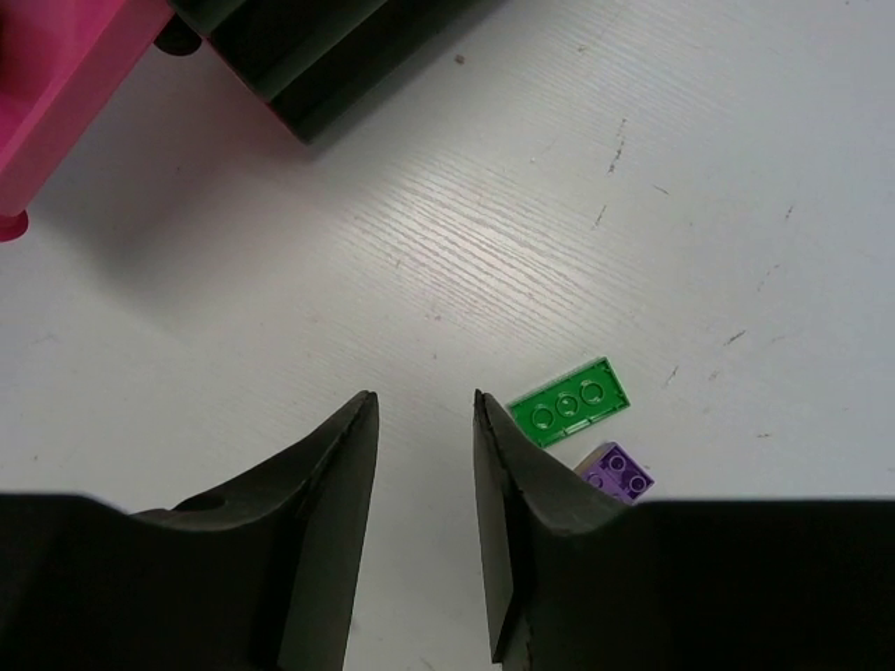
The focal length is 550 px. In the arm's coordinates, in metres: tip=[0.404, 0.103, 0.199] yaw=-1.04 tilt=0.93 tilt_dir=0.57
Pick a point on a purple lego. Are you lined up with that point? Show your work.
Purple lego: at (607, 469)
Where the gripper would land if lowered straight down: (455, 382)
Offset right in the picture ~ 0.087 m
Offset up in the picture ~ -0.048 m
Picture right, in the arm's axes = (cos(yaw), sin(yaw)) = (cos(-1.04), sin(-1.04)) = (0.506, -0.862)
Picture up, in the arm's axes = (-sin(yaw), cos(yaw)) = (0.862, 0.506)
Move = offset right * picture right + offset up * picture up = 0.087 * (0.506, -0.862) + (-0.048) * (0.862, 0.506) = (0.003, -0.099) m
New position = tip + move = (0.404, 0.103) + (0.003, -0.099) = (0.407, 0.004) m
Distance to move = sqrt(0.003**2 + (-0.099)**2) = 0.099 m
Lined up (within 0.02 m)? 0.099 >= 0.02, so no
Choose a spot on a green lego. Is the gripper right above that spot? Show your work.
Green lego: at (576, 401)
Where the gripper would land if lowered straight down: (455, 382)
Offset right in the picture ~ 0.071 m
Offset up in the picture ~ -0.010 m
Picture right, in the arm's axes = (cos(yaw), sin(yaw)) = (cos(-1.04), sin(-1.04)) = (0.506, -0.862)
Picture up, in the arm's axes = (-sin(yaw), cos(yaw)) = (0.862, 0.506)
Move = offset right * picture right + offset up * picture up = 0.071 * (0.506, -0.862) + (-0.010) * (0.862, 0.506) = (0.027, -0.066) m
New position = tip + move = (0.404, 0.103) + (0.027, -0.066) = (0.431, 0.037) m
Distance to move = sqrt(0.027**2 + (-0.066)**2) = 0.071 m
Lined up (within 0.02 m)? 0.071 >= 0.02, so no
